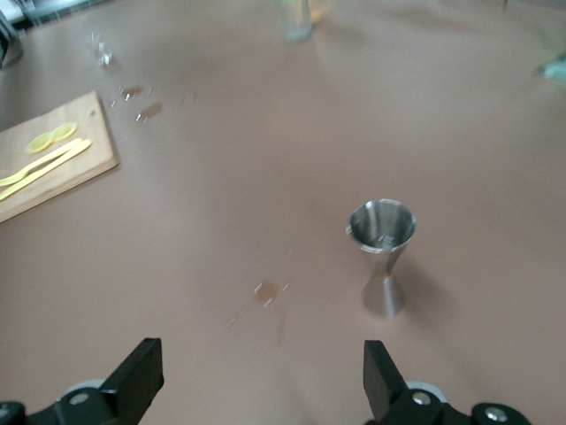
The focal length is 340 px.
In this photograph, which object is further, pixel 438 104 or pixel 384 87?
pixel 384 87

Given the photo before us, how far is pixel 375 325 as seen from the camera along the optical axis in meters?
0.312

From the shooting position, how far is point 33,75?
3.463 feet

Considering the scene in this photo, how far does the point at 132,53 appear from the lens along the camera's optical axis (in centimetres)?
99.0

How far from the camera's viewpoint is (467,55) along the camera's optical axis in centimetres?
58.4

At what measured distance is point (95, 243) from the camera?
47.3cm

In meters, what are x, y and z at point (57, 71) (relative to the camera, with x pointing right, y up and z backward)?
(-0.697, 0.441, -1.036)

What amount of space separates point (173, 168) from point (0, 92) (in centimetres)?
85.9

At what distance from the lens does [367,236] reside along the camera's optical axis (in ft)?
0.869

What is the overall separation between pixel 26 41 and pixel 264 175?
1516mm

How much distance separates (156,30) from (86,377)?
107.9 cm

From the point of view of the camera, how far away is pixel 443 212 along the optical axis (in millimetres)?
380

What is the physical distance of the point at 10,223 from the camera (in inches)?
21.62

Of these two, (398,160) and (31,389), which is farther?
(398,160)

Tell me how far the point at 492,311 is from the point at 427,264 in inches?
2.70

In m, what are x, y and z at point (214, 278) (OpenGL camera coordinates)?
(-0.081, -0.070, -0.388)

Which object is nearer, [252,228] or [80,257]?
[252,228]

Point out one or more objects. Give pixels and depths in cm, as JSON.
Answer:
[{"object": "jigger", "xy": [383, 253], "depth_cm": 24.3}]
